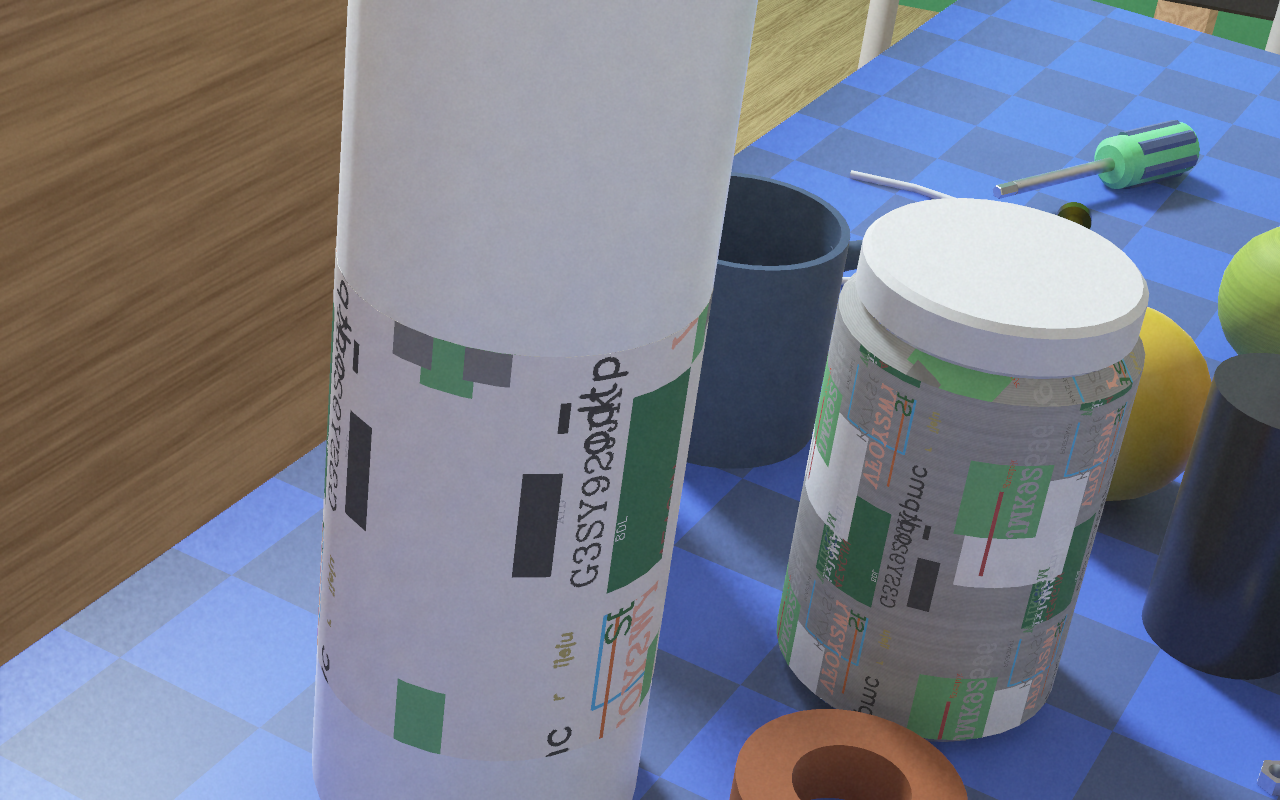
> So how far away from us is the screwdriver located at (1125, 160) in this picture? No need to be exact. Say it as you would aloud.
Nine hundred twenty-seven millimetres.
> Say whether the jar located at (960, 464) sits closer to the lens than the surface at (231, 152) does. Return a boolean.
True
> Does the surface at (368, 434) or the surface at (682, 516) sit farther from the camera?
The surface at (682, 516).
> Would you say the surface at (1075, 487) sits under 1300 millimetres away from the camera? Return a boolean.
True
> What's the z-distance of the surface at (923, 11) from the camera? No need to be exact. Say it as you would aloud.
Three thousand eight hundred forty-one millimetres.
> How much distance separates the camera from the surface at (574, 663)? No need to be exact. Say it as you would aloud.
Four hundred ninety-eight millimetres.
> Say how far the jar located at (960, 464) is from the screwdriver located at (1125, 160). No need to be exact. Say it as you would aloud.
Four hundred twenty-seven millimetres.
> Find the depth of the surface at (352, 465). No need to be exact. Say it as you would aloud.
Four hundred eighty-three millimetres.
